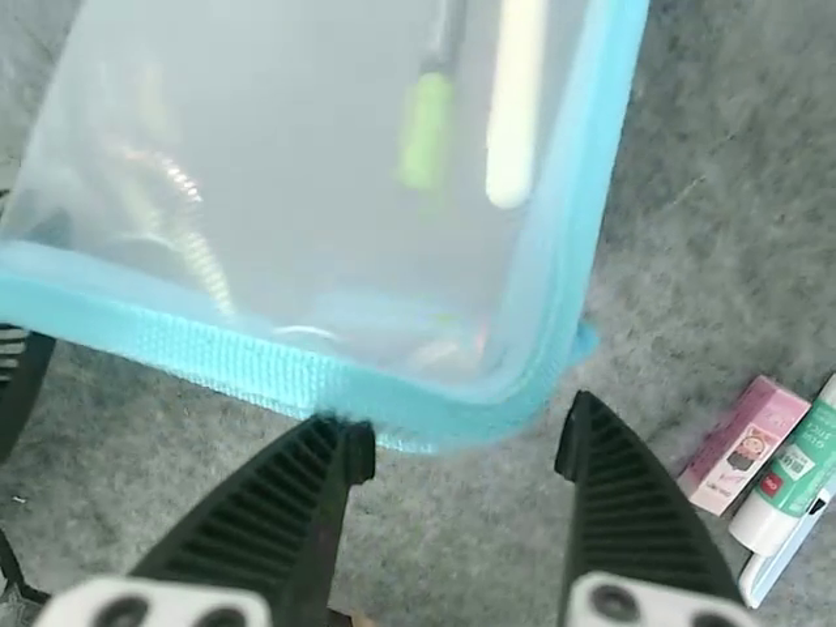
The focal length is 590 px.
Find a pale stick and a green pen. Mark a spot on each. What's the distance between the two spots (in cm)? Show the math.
Pale stick: at (514, 105), depth ≈ 20.2 cm
Green pen: at (423, 129), depth ≈ 20.0 cm
Difference in the image plane ≈ 3.2 cm
Depth difference = 20.2 - 20.0 = 0.2 cm
Total distance = √(difference in the image plane² + depth difference²) = √(3.2² + 0.2²) = 3.2 cm
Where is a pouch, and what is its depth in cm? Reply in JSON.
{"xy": [302, 197], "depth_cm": 20.1}
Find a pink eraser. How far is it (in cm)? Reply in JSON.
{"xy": [742, 443], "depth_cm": 23.8}
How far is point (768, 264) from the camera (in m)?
0.231
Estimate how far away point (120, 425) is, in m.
0.252
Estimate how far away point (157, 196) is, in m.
0.202
